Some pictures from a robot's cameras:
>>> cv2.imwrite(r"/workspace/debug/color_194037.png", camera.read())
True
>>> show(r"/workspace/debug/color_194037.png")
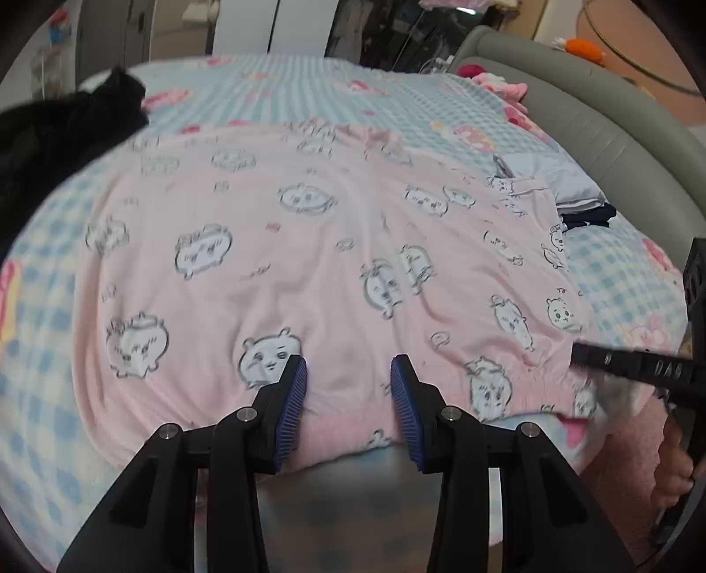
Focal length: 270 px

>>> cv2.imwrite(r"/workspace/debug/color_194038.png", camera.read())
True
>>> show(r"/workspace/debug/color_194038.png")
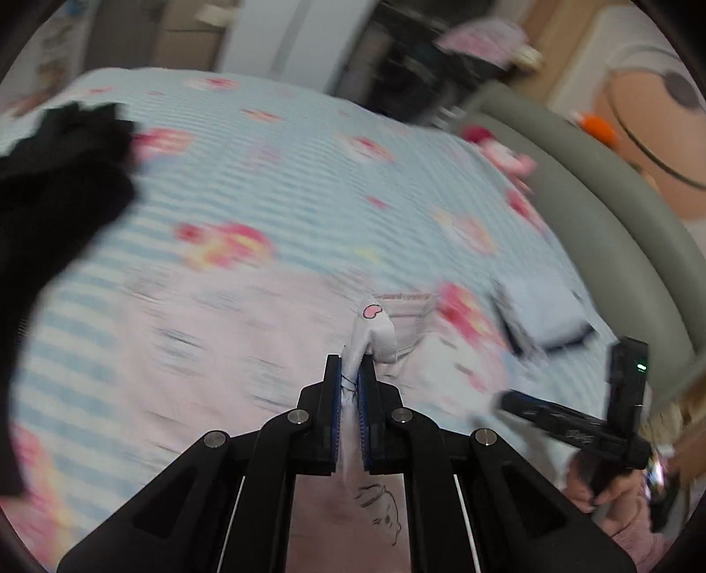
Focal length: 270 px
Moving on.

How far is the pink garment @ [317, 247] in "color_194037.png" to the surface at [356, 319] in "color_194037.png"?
57 millimeters
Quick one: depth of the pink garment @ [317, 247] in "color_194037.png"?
172 millimeters
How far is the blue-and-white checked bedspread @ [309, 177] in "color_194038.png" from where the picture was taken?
463 millimeters
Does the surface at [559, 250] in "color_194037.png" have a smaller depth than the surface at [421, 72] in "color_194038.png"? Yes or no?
yes
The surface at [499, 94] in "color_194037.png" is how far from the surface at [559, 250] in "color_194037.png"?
724 millimeters
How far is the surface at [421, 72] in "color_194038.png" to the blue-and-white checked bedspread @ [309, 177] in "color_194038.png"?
1823 millimeters
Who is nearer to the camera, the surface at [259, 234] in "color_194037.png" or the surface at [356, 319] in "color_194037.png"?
the surface at [356, 319] in "color_194037.png"
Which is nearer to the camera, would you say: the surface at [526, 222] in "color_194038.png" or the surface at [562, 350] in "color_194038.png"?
the surface at [562, 350] in "color_194038.png"
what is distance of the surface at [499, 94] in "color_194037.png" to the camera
610 millimeters
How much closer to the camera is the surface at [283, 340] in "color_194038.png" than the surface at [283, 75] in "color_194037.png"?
362 millimeters
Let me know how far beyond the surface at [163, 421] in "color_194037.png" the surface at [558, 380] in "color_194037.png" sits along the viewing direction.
59 millimeters
